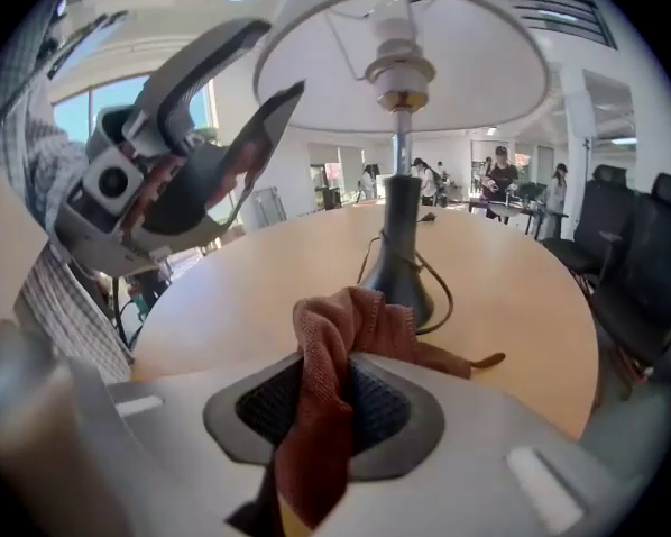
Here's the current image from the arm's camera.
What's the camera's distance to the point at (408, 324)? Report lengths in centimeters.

In this image, the depth of the point at (408, 324) is roughly 11.5 cm.

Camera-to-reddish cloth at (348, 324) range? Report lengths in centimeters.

The reddish cloth at (348, 324) sits 10.4 cm from the camera.

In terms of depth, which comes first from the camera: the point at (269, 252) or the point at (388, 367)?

Weighing the point at (269, 252) against the point at (388, 367) for camera distance, the nearer is the point at (388, 367).

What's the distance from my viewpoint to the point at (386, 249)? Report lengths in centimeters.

The depth at the point at (386, 249) is 16.1 cm.

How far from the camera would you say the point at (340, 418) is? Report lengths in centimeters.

The range from the camera to the point at (340, 418) is 7.9 cm.

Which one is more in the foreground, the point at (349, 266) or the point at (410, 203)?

Of the point at (349, 266) and the point at (410, 203), the one in front from the camera's view is the point at (410, 203).

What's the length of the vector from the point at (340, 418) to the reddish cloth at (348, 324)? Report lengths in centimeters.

The Euclidean distance from the point at (340, 418) to the reddish cloth at (348, 324) measures 5.7 cm.

